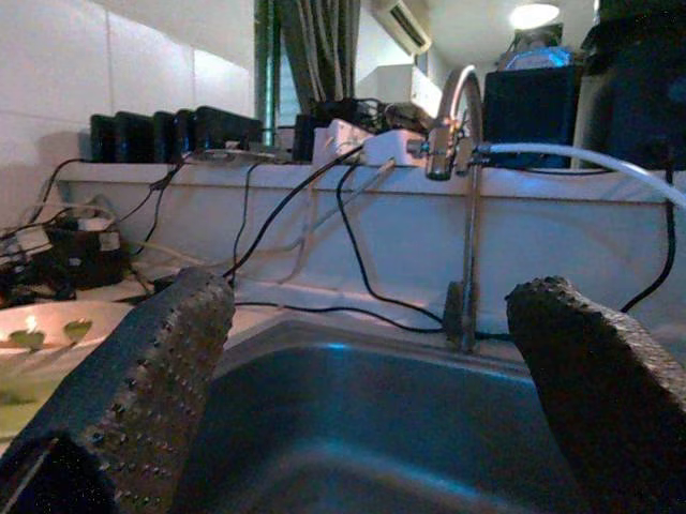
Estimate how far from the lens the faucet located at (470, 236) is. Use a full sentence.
The faucet located at (470, 236) sits 523 millimetres from the camera.
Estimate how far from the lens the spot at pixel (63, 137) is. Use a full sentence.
The spot at pixel (63, 137) sits 928 millimetres from the camera.
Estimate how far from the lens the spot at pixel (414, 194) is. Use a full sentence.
The spot at pixel (414, 194) sits 590 millimetres from the camera.
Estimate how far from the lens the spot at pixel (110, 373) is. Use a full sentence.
The spot at pixel (110, 373) sits 60 millimetres from the camera.
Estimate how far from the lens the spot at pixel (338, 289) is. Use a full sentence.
The spot at pixel (338, 289) sits 674 millimetres from the camera.
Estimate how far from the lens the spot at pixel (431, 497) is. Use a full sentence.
The spot at pixel (431, 497) sits 518 millimetres from the camera.
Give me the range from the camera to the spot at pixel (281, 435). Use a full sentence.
The spot at pixel (281, 435) has a depth from the camera of 557 millimetres.
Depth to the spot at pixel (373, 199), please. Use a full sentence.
In camera coordinates, the spot at pixel (373, 199) has a depth of 614 millimetres.
